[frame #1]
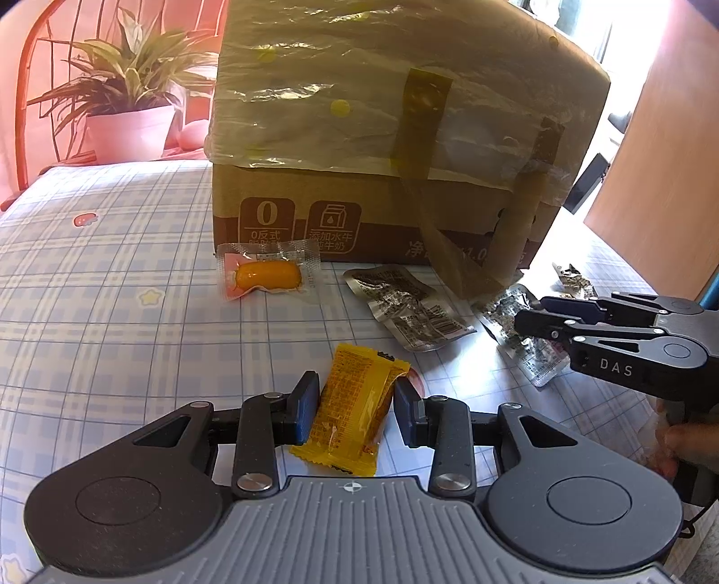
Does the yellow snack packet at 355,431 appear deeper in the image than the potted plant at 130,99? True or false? false
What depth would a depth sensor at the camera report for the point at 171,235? 9.2 in
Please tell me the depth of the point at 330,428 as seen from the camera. 5.3 in
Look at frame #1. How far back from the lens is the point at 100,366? 5.5 in
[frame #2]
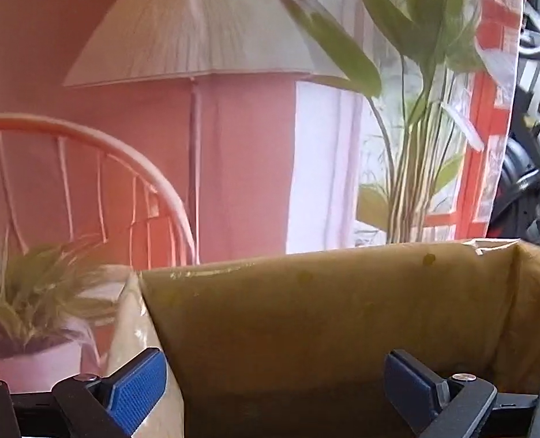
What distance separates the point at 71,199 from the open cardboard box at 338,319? 10.2 in
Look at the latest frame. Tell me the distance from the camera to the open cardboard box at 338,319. 11.0 in
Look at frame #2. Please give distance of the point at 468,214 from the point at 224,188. 16.2 in
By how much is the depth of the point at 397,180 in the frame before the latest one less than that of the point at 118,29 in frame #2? 4.7 in
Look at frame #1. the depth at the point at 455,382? 7.5 in
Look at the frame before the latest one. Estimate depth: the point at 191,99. 15.1 in
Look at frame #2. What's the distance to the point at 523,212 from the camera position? 45.0 in
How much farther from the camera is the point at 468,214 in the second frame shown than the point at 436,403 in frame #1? 20.7 in
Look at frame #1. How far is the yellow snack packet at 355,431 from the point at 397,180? 5.9 in
